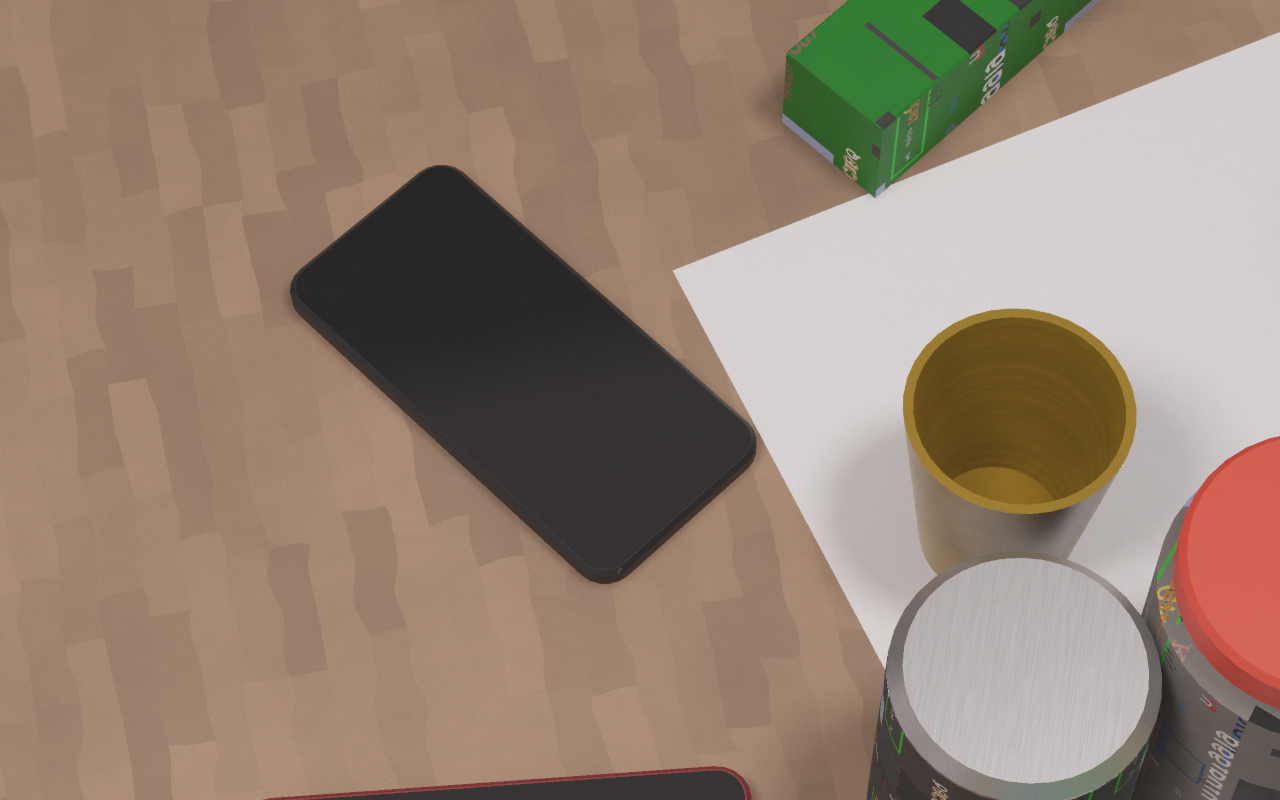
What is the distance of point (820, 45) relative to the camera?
3.586ft

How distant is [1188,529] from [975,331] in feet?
0.391

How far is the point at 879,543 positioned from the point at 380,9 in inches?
10.14

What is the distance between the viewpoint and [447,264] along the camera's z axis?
1094mm

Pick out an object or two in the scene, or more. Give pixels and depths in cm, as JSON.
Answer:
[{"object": "cup", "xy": [1013, 434], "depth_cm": 104.8}, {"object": "phone", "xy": [524, 373], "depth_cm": 107.5}]

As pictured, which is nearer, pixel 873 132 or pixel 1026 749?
pixel 1026 749

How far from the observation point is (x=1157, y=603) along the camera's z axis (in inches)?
36.31

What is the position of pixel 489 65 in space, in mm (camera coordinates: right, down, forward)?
(-50, -112, 1141)

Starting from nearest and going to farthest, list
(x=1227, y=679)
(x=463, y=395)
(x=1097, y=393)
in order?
(x=1227, y=679) < (x=1097, y=393) < (x=463, y=395)

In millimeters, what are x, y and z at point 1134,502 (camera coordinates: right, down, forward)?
(154, 32, 1062)

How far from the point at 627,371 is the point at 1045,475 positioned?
135 mm

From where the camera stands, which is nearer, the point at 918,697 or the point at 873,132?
the point at 918,697

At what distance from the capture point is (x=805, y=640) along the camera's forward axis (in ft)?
3.412

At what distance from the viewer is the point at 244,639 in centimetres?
104.1

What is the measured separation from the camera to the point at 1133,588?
104.8cm

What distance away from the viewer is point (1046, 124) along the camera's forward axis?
44.44 inches

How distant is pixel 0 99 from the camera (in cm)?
113.5

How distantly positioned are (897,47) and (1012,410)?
0.132m
